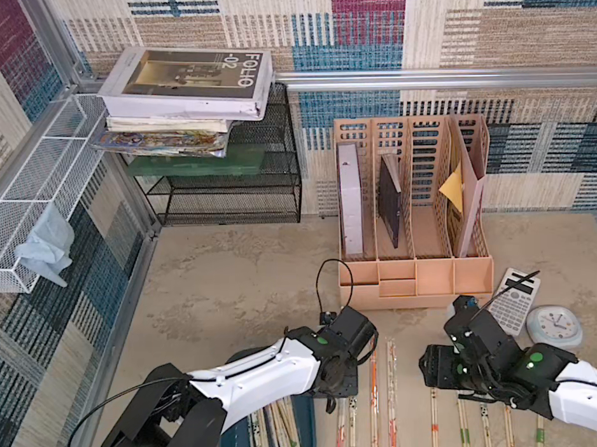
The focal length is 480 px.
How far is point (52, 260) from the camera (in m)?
0.676
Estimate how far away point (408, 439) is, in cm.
88.0
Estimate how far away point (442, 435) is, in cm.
88.8
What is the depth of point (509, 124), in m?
1.085
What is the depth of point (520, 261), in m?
1.151
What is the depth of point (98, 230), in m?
1.046
